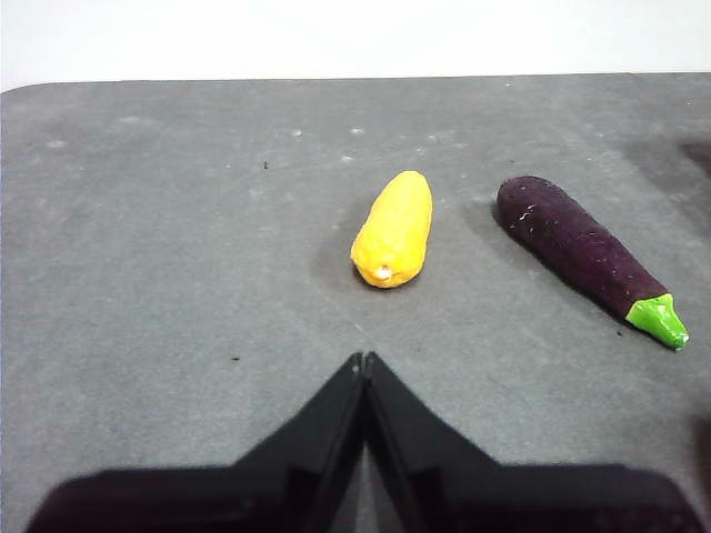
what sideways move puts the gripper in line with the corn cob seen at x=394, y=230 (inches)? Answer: 0.7 inches right
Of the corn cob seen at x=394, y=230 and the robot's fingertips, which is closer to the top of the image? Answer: The corn cob seen at x=394, y=230
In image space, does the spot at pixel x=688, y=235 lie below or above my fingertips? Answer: Above
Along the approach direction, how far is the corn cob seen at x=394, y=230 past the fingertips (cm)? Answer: Roughly 18.1 centimetres
